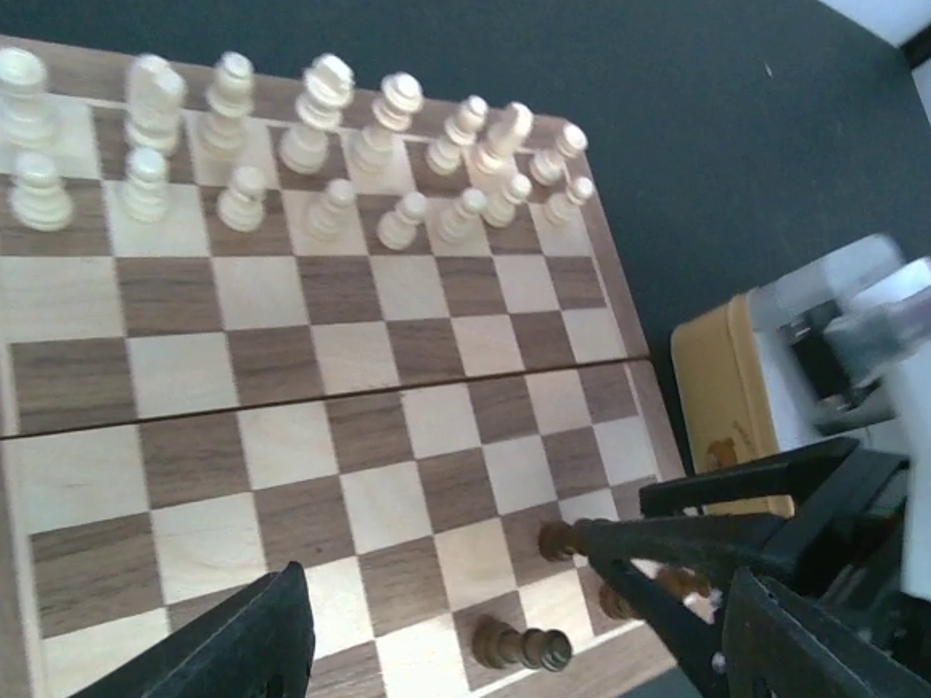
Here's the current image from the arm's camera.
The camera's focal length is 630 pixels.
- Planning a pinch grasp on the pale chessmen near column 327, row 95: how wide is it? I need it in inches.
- 0.6 in
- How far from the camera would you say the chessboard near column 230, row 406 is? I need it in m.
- 0.219 m
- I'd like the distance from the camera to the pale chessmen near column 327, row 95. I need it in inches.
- 8.8 in
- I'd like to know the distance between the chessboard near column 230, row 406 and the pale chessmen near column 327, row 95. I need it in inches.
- 4.5 in
